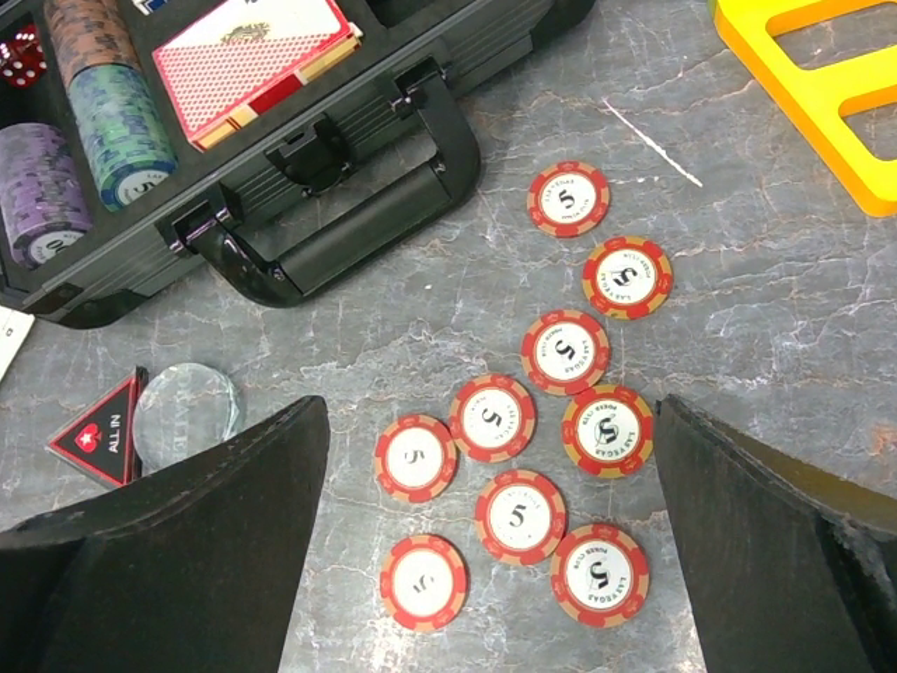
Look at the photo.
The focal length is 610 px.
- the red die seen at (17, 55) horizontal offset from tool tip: 28 centimetres to the left.
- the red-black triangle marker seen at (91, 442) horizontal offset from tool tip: 21 centimetres to the left.
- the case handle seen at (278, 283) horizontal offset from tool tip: 10 centimetres to the left.
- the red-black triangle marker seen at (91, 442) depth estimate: 32 centimetres.
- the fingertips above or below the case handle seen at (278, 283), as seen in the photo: Below.
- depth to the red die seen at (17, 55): 35 centimetres.
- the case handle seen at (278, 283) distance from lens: 30 centimetres.
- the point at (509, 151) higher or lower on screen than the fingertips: Higher.
